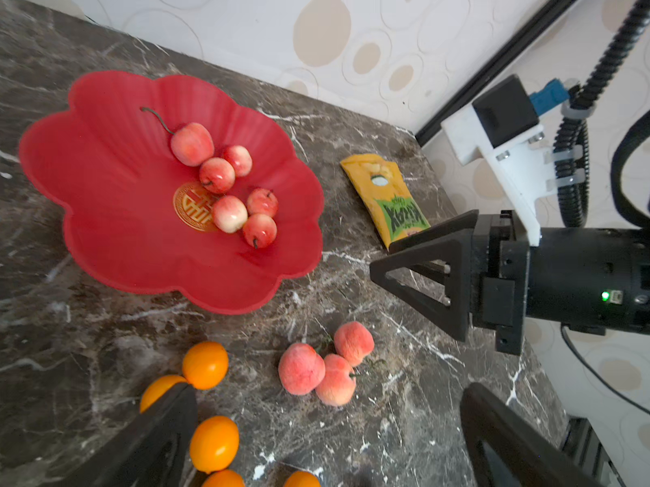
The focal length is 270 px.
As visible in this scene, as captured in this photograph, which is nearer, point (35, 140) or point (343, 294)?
point (35, 140)

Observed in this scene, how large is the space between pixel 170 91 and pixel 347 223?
0.883ft

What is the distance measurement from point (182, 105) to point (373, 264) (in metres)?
0.27

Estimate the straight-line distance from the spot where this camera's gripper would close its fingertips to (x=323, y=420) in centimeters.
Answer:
20.7

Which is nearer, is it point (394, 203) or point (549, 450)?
point (549, 450)

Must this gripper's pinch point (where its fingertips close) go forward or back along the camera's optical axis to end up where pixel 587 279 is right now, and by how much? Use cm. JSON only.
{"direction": "forward", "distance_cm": 5.5}

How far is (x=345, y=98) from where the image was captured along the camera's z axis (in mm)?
598

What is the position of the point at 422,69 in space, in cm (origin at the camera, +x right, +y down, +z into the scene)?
(21.7, -36.4, 60.7)

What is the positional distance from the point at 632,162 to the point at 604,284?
569 mm

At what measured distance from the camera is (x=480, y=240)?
160 millimetres

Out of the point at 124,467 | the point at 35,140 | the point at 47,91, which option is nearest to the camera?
the point at 124,467

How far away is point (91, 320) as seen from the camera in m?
0.21

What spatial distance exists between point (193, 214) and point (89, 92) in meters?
0.12

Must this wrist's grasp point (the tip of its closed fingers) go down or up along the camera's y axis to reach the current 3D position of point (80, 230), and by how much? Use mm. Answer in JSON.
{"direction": "up", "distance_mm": 59}

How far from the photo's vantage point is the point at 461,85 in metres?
0.69

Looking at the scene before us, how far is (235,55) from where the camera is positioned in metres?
0.44

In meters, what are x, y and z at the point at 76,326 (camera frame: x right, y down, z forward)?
(-0.182, 0.057, 0.201)

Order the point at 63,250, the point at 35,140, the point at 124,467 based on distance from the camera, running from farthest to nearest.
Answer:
the point at 63,250, the point at 35,140, the point at 124,467

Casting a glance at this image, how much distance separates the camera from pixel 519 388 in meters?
0.48

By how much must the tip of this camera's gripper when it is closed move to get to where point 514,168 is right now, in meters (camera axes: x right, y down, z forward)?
(0.119, -0.095, 0.076)

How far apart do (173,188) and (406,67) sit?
0.54 m

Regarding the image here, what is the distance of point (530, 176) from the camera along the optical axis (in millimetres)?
170

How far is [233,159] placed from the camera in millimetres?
316

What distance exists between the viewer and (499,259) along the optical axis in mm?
152

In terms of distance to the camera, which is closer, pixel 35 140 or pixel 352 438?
pixel 35 140

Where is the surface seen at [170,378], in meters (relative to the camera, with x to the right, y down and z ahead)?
(-0.111, 0.091, 0.197)

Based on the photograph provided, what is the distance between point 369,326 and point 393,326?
4.3 cm
